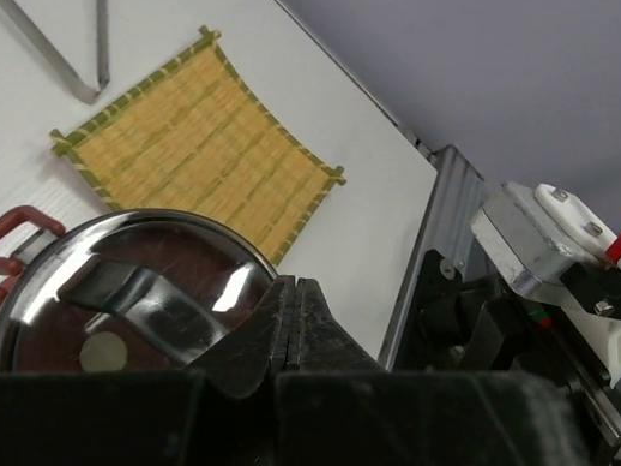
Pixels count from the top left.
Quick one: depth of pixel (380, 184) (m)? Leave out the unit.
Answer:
0.612
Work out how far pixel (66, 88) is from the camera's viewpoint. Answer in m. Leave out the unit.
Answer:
0.400
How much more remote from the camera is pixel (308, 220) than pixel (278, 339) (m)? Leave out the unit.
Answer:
0.427
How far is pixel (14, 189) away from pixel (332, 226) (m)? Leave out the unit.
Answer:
0.312
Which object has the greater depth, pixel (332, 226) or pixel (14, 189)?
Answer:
pixel (332, 226)
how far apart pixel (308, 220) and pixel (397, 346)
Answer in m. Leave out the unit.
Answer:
0.177
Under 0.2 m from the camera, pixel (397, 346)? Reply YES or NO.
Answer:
NO
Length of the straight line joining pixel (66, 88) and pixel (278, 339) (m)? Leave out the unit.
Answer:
0.395
